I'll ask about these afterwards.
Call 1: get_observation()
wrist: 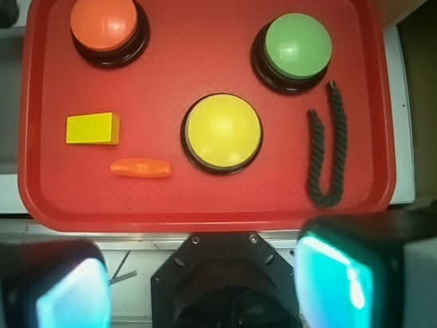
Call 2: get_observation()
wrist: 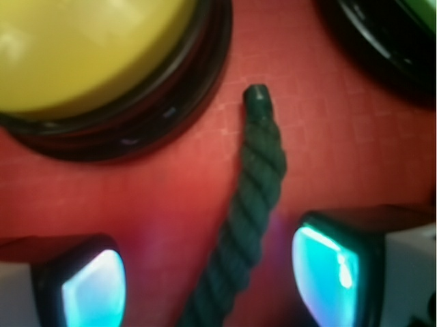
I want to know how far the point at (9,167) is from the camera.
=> 3.3 in
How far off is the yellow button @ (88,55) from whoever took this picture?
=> 2.0 in
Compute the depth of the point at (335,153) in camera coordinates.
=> 3.3 in
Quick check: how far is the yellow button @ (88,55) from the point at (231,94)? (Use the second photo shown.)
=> 2.0 in
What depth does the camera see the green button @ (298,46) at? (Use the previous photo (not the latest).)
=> 10.4 in
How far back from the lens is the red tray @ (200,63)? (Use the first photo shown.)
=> 11.8 in
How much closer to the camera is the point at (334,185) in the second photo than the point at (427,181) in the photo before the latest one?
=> 8.5 in
